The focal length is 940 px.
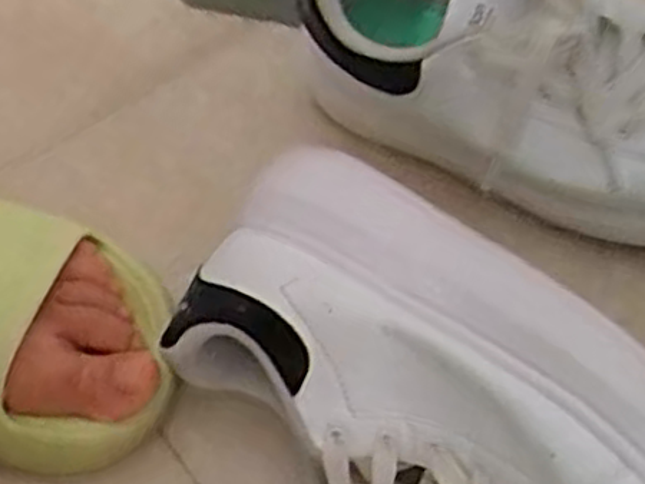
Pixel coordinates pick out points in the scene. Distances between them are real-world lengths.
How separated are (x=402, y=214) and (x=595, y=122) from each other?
11.1 centimetres

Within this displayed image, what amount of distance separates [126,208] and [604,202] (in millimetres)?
240

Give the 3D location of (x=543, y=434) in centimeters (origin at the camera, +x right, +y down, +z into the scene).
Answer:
(7.6, 6.6, 31.9)

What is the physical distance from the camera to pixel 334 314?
358mm

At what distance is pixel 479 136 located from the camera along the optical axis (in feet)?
1.42

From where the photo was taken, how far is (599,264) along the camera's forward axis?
1.544ft

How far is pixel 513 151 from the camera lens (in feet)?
1.42

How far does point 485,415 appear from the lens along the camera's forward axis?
0.33 metres

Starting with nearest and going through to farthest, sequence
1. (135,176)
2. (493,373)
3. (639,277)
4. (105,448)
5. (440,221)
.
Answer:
(493,373) → (440,221) → (105,448) → (639,277) → (135,176)

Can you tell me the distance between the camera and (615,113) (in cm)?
42.1

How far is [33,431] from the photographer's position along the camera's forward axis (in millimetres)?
400

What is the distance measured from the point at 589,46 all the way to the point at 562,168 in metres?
0.06

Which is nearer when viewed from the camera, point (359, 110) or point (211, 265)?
point (211, 265)

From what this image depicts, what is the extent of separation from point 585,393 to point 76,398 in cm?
21.2

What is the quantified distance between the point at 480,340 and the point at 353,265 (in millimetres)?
62

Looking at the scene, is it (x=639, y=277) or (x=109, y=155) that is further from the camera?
(x=109, y=155)

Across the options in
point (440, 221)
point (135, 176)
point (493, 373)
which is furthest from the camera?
point (135, 176)

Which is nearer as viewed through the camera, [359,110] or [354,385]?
[354,385]

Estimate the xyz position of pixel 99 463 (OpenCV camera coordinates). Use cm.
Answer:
(-9.7, 9.7, 40.9)

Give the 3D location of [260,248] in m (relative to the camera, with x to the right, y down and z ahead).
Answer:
(-0.026, 0.003, 0.393)

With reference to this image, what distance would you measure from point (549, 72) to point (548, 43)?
0.01 meters

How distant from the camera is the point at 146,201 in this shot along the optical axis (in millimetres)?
501

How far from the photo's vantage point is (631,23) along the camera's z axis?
432mm
